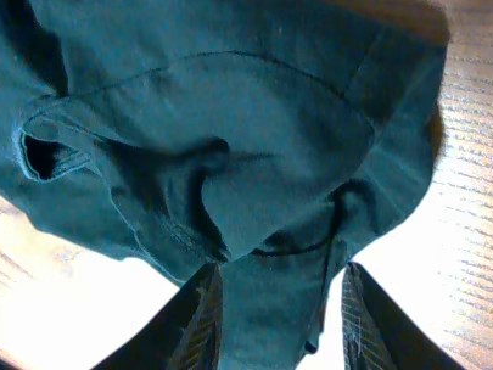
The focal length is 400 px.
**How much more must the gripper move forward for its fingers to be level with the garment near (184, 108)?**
6.5cm

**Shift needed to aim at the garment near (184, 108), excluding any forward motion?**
left 3.6cm, up 2.5cm

